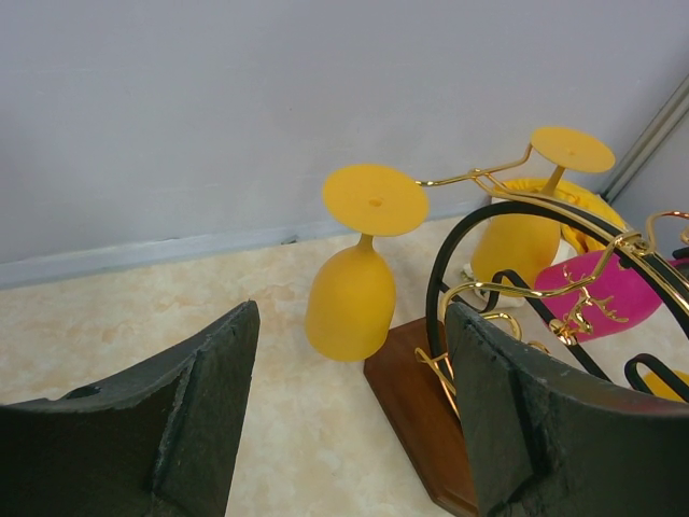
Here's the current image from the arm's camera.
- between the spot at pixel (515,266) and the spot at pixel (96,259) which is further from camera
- The spot at pixel (96,259)
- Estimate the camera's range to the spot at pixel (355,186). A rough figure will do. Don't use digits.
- Three hundred two millimetres
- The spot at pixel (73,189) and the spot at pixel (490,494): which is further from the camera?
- The spot at pixel (73,189)
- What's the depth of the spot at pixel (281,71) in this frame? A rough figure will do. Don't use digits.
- Four hundred forty-one millimetres
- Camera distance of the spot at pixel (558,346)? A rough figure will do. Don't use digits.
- Five hundred fifty-three millimetres
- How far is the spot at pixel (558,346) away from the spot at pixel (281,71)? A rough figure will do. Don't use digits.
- Four hundred eighty-one millimetres
